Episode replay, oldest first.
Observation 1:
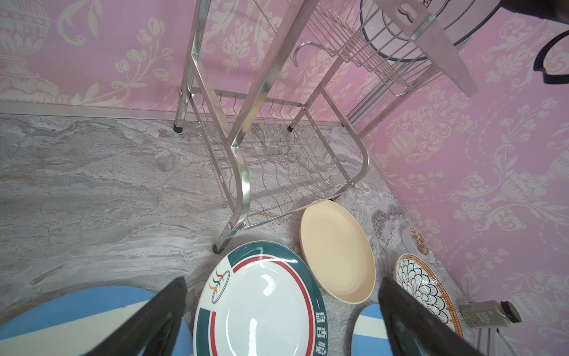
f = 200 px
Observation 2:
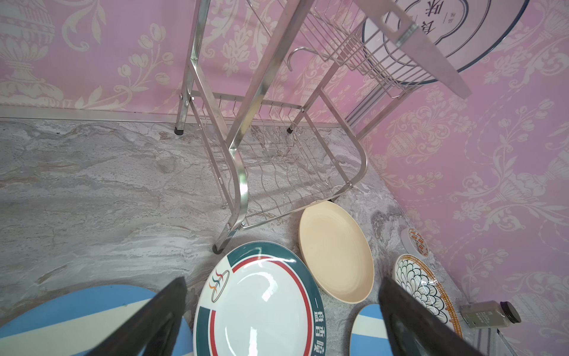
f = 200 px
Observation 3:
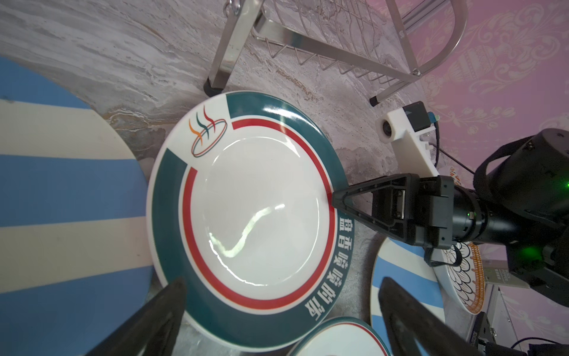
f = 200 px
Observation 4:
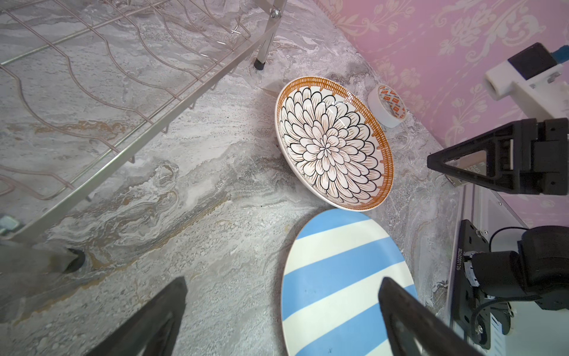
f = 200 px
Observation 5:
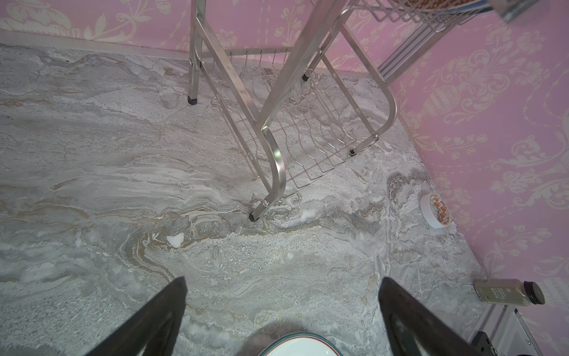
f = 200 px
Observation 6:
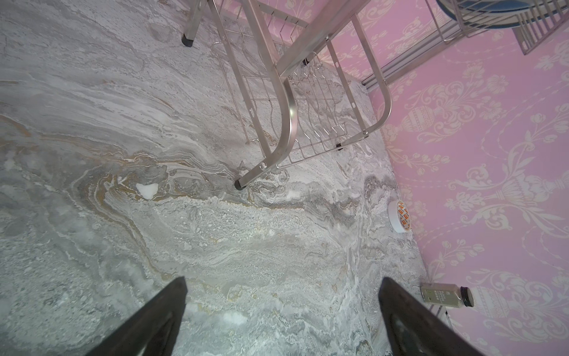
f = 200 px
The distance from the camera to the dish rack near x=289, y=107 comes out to 195 mm.
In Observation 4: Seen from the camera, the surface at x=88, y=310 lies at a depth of 147 mm.
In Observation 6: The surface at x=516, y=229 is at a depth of 541 mm.
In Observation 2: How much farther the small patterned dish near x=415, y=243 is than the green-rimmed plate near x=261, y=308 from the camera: 331 mm.
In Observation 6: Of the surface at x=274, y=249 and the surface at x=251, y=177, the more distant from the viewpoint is the surface at x=274, y=249.
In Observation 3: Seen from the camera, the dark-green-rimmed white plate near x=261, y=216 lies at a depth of 186 mm.
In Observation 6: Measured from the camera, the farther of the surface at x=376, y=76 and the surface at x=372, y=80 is the surface at x=372, y=80.
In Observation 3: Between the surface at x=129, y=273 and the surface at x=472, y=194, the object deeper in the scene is the surface at x=472, y=194.
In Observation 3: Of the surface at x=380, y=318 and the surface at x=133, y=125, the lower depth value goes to the surface at x=133, y=125.
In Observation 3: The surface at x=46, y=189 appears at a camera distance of 109 mm.
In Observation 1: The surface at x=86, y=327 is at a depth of 200 mm.
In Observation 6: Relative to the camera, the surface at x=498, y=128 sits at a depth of 557 mm.
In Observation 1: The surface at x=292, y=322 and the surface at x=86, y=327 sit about 249 mm from each other.
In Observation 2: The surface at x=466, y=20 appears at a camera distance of 286 mm.
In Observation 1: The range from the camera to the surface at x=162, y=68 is 347 mm.
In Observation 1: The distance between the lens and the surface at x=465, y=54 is 596 mm.
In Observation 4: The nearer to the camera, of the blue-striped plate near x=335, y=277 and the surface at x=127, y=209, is the surface at x=127, y=209.
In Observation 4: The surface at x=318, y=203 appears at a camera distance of 275 mm.
